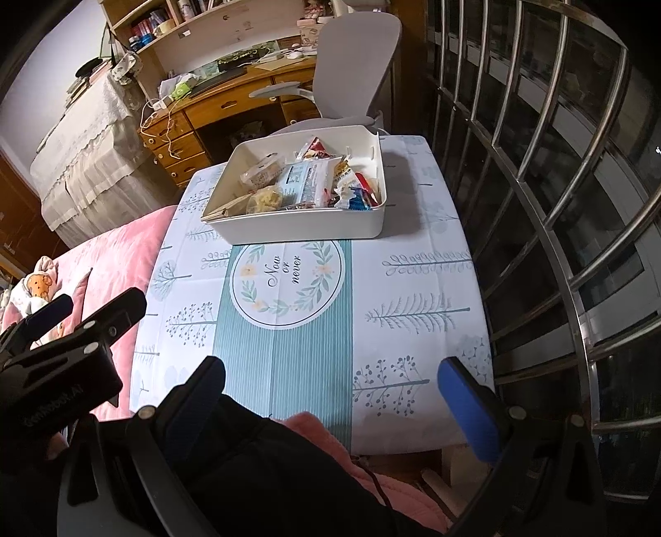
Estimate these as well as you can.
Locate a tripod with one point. no tripod visible
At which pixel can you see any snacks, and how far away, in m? x=302, y=182, 0.439 m
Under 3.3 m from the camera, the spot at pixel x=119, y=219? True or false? true
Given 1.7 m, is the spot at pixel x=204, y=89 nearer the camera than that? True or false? true
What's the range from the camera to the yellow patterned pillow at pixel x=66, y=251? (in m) yellow patterned pillow not found
